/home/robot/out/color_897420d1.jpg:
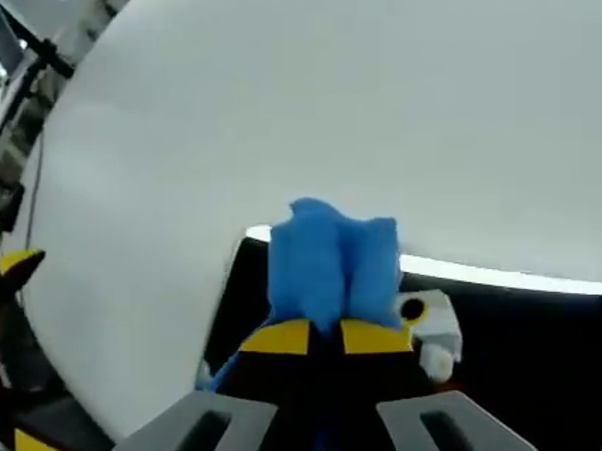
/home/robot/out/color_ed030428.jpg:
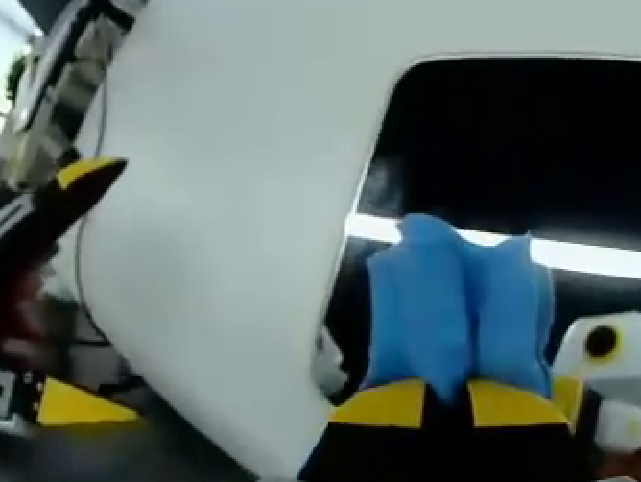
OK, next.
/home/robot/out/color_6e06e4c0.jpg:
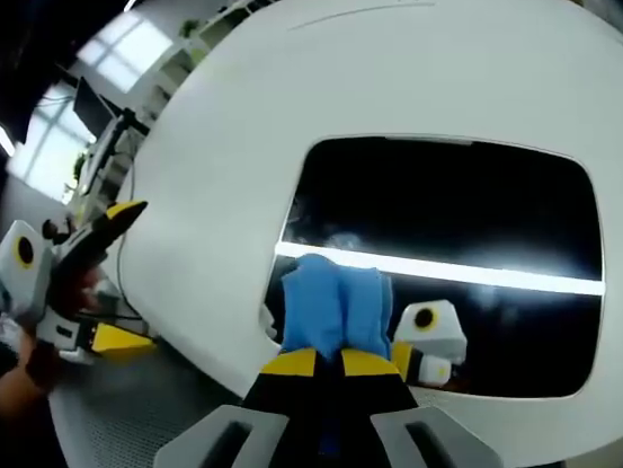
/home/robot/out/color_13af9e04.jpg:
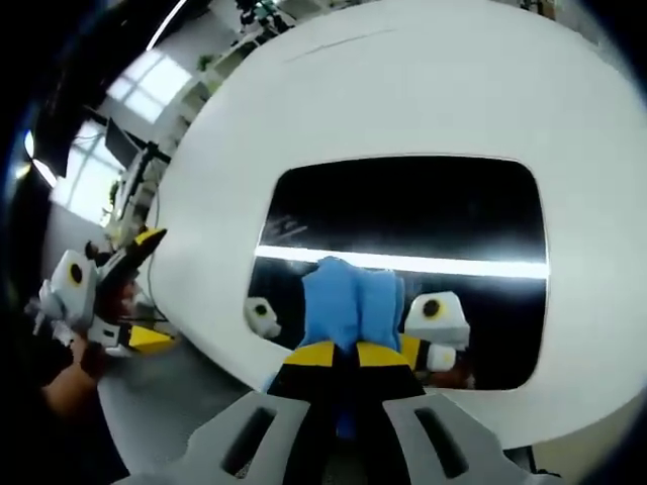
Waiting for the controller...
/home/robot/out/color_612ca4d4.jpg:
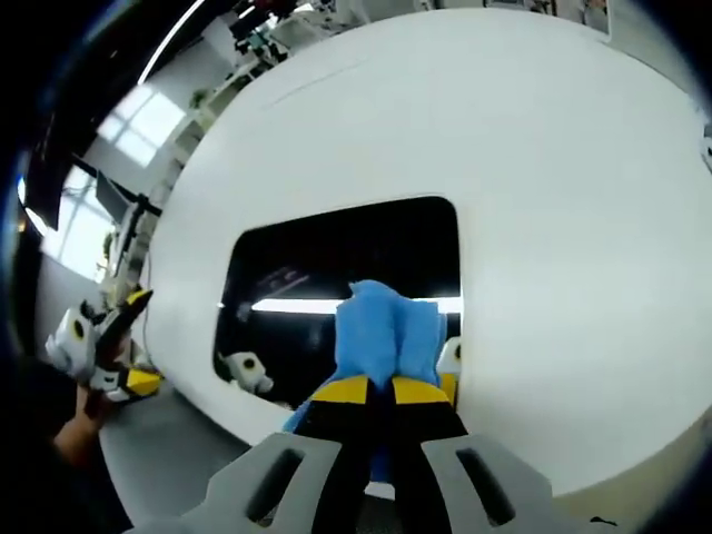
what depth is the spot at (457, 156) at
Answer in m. 0.168 metres.
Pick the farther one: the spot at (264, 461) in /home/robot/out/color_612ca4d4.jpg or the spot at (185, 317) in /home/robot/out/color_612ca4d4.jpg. The spot at (185, 317) in /home/robot/out/color_612ca4d4.jpg.
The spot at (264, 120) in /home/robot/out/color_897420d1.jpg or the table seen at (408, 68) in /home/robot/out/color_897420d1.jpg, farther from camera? The spot at (264, 120) in /home/robot/out/color_897420d1.jpg.
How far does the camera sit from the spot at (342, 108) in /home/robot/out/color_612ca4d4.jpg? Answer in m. 0.265 metres.
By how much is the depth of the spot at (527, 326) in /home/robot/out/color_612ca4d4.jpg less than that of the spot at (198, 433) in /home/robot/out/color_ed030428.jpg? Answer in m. 0.105 metres.
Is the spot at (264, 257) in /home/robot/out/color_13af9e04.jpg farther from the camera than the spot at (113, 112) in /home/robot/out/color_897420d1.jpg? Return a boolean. False
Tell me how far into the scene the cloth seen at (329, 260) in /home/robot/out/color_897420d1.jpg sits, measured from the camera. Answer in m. 0.117 metres.
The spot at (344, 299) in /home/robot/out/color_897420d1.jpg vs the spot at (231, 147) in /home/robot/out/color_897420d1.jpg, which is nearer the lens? The spot at (344, 299) in /home/robot/out/color_897420d1.jpg.
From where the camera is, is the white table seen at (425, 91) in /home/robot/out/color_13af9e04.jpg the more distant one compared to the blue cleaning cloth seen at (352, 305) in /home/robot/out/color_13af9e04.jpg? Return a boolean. True
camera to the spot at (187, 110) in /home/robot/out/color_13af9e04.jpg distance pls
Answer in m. 3.197 metres.
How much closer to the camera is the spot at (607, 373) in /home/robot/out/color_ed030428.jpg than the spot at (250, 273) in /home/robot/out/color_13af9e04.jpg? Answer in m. 0.099 metres.
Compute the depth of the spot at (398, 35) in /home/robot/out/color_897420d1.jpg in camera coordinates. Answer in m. 0.179 metres.
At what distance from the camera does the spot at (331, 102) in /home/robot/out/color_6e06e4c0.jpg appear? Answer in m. 0.214 metres.
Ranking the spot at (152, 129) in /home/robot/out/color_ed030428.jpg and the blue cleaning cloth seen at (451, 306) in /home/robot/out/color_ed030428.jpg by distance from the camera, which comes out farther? The spot at (152, 129) in /home/robot/out/color_ed030428.jpg.
